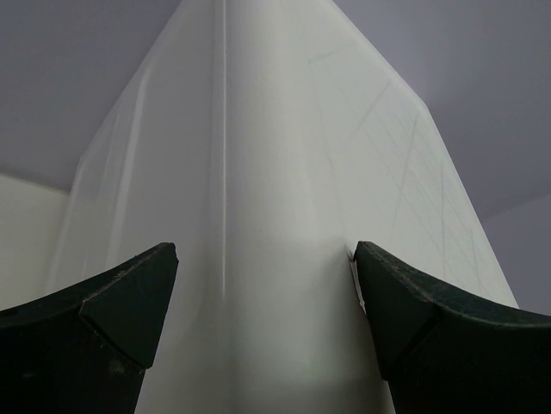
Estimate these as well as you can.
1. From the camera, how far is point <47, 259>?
484 mm
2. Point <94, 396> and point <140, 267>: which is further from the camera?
Point <140, 267>
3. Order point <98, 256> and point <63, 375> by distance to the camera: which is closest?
Point <63, 375>
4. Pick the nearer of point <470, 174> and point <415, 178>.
Point <415, 178>
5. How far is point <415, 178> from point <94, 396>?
259 mm
